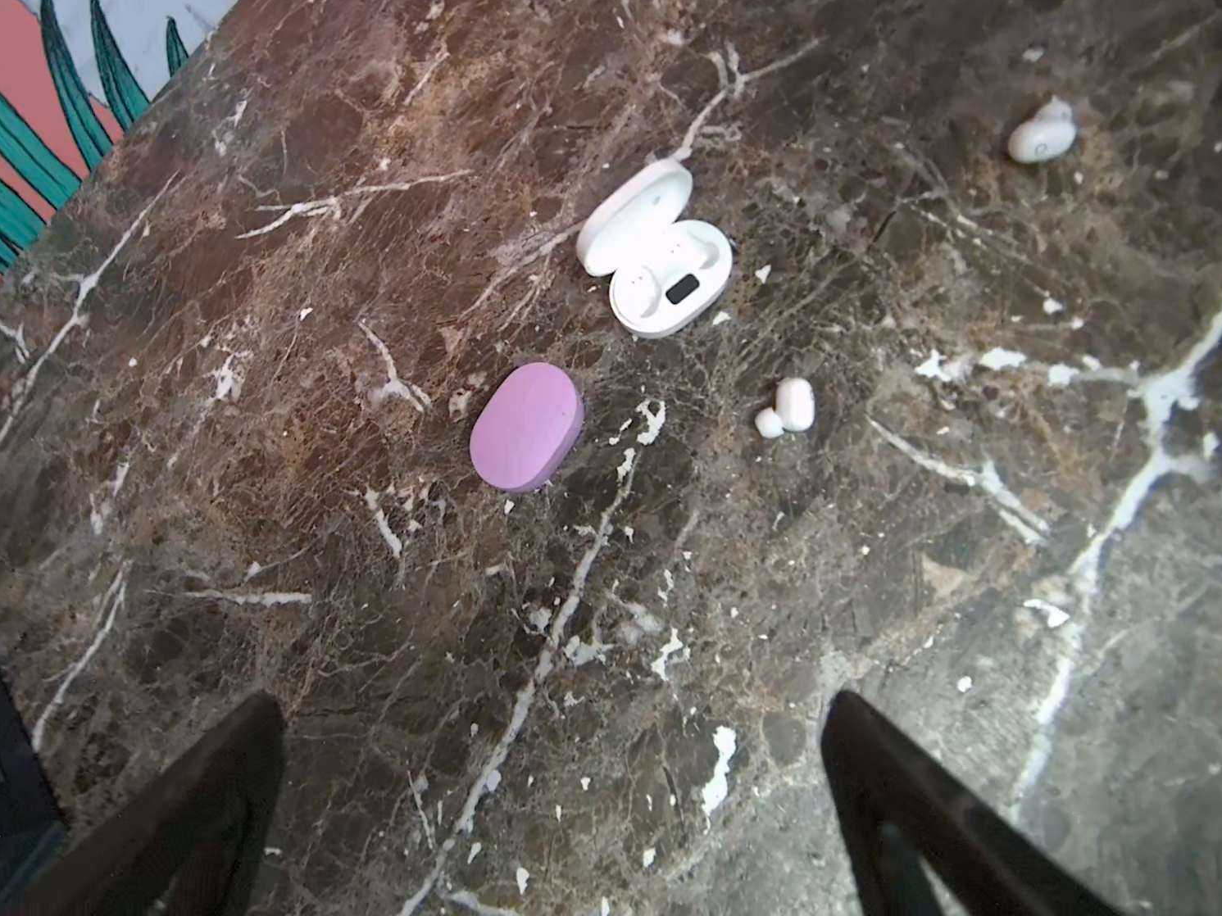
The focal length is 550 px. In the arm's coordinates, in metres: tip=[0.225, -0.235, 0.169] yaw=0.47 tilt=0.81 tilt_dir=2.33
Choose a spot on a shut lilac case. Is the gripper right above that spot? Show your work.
Shut lilac case: at (526, 427)
Going straight down, the gripper lands at: (645, 644)
Offset right in the picture ≈ -0.045 m
Offset up in the picture ≈ 0.088 m
Picture right, in the arm's axes = (cos(yaw), sin(yaw)) = (cos(0.47), sin(0.47)) = (0.892, 0.453)
Picture up, in the arm's axes = (-sin(yaw), cos(yaw)) = (-0.453, 0.892)
Move = offset right * picture right + offset up * picture up = -0.045 * (0.892, 0.453) + 0.088 * (-0.453, 0.892) = (-0.080, 0.058) m
New position = tip + move = (0.225, -0.235) + (-0.080, 0.058) = (0.145, -0.177) m
Distance to move = sqrt((-0.080)^2 + 0.058^2) = 0.099 m
Lined up (within 0.02 m)? 0.099 >= 0.02, so no
